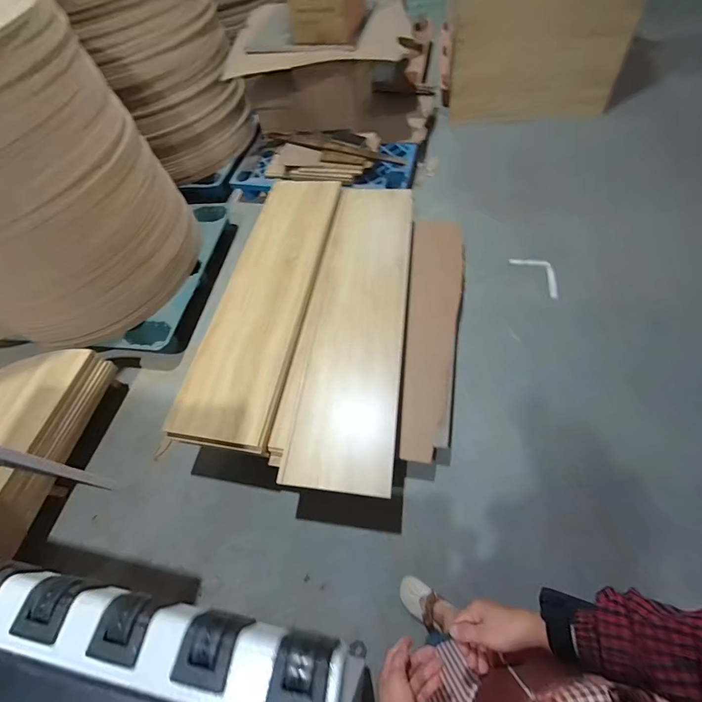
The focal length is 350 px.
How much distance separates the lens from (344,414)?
1.180 metres

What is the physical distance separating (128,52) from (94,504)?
1.961m

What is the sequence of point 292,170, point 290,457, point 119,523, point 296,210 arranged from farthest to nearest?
1. point 292,170
2. point 296,210
3. point 119,523
4. point 290,457

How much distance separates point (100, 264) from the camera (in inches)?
57.28

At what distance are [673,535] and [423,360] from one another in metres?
0.942

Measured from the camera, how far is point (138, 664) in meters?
0.368

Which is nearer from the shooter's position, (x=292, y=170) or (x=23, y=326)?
(x=23, y=326)

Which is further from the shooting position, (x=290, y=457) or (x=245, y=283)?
(x=245, y=283)

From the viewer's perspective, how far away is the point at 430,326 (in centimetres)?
136.1

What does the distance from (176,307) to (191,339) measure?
16.7 cm

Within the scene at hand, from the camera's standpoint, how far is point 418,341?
4.402ft

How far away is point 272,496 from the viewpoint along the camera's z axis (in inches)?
50.63

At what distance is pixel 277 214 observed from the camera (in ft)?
5.661

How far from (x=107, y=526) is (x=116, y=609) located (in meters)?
1.176

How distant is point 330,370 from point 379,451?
344mm

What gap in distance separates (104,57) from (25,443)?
1642 millimetres

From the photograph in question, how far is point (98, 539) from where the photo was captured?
4.196 feet

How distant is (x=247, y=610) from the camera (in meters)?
1.115

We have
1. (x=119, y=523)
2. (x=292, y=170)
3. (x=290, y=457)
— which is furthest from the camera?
(x=292, y=170)

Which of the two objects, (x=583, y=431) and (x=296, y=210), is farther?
(x=296, y=210)

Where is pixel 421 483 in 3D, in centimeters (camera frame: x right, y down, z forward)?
(25.1, 46.9, 122.5)

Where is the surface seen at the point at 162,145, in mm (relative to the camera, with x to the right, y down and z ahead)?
(-976, -1065, 1788)

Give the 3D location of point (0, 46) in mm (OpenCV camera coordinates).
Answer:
(-1039, -904, 1025)
